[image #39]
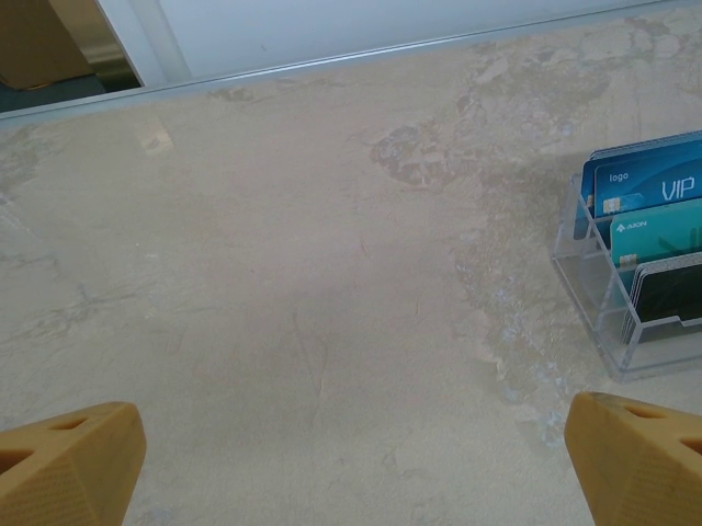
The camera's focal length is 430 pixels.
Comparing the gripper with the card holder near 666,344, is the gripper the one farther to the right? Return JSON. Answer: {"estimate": false}
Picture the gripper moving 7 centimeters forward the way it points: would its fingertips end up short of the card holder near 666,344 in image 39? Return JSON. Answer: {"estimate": true}
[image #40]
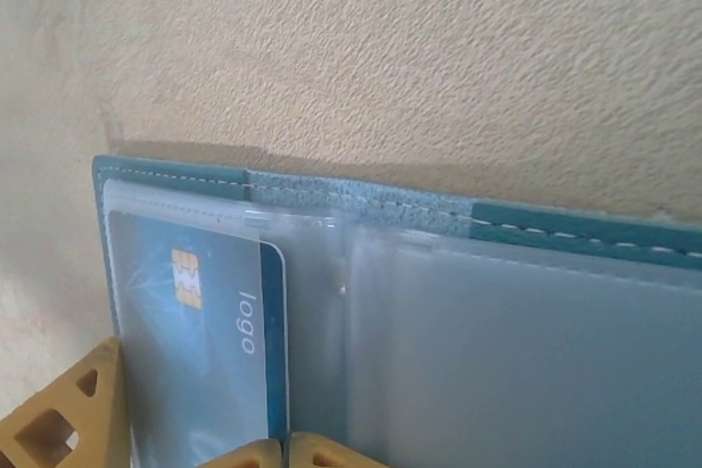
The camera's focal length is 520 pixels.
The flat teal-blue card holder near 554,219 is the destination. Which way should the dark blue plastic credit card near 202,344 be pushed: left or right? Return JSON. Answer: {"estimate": "right"}
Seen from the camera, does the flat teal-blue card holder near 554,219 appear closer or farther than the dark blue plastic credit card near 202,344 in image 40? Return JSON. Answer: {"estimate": "closer"}
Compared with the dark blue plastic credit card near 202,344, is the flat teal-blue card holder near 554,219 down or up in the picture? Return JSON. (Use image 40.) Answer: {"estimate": "up"}
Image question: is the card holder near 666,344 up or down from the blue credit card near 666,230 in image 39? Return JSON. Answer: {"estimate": "down"}
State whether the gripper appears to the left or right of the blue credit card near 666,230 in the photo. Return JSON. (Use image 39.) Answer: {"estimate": "left"}
